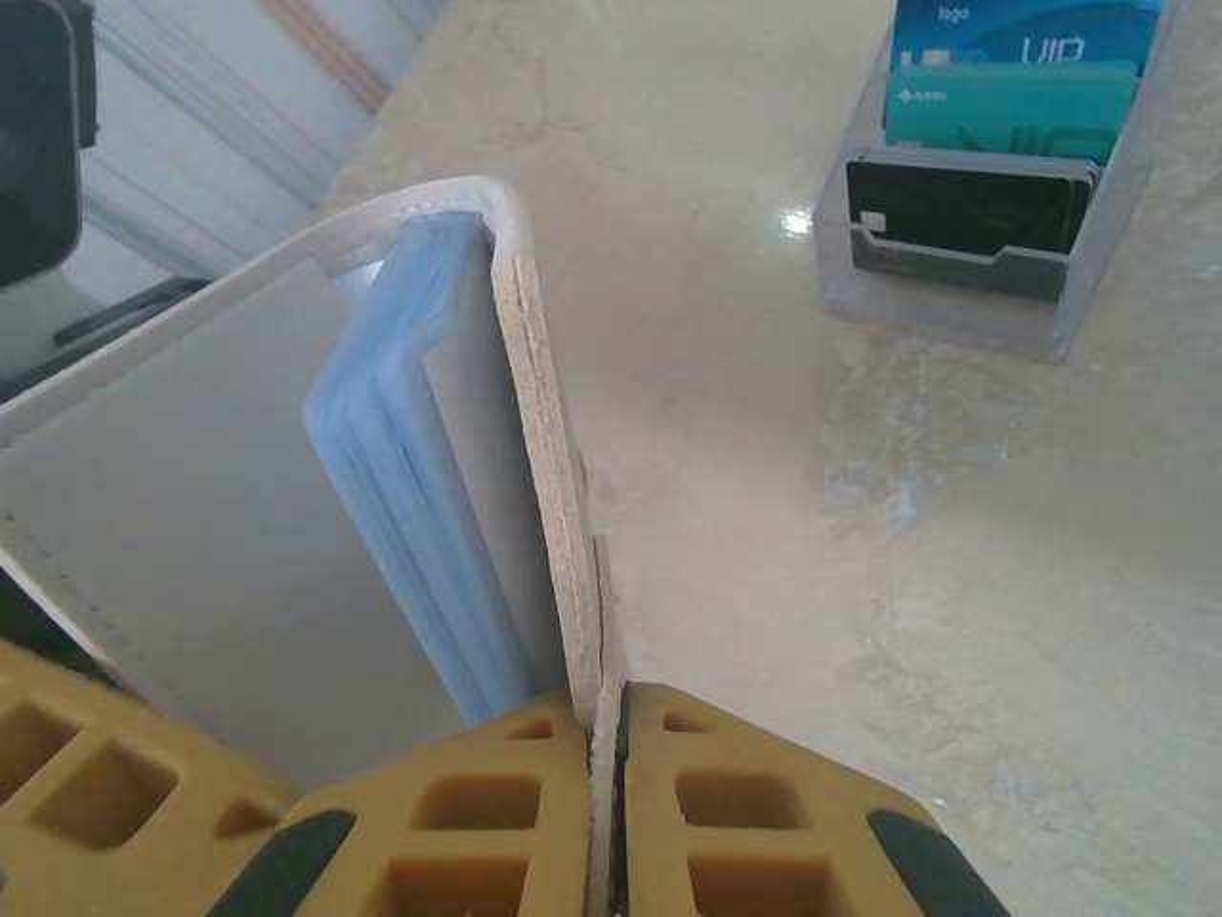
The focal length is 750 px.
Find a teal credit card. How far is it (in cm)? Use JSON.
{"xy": [1028, 109], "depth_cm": 28.0}
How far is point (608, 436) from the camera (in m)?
0.39
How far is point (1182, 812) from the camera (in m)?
0.23
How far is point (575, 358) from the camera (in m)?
0.42
